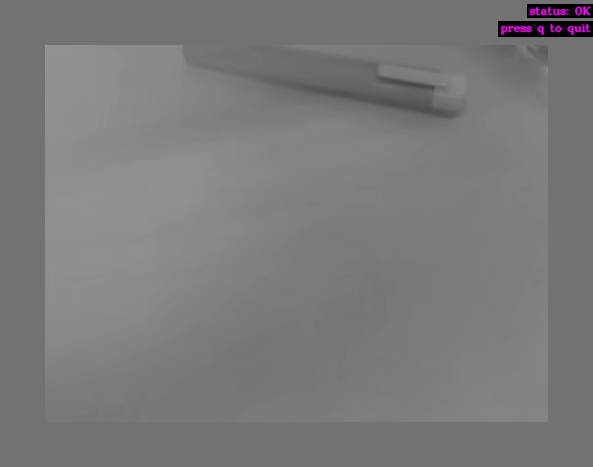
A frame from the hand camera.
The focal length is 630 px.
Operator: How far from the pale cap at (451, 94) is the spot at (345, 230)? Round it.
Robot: About 8 centimetres.
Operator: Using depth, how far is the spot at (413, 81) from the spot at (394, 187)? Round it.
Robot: Straight line: 5 centimetres.
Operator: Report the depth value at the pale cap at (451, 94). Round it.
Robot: Depth: 27 centimetres.
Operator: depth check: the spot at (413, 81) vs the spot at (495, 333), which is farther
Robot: Farther: the spot at (413, 81)
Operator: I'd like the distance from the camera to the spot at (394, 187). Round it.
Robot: The spot at (394, 187) sits about 26 centimetres away.
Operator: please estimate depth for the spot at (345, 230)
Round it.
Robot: Estimated at 26 centimetres.
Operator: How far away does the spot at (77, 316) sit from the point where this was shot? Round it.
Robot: About 25 centimetres.
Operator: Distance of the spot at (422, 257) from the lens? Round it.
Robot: It's about 25 centimetres away.
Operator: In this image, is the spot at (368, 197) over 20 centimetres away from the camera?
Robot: Yes
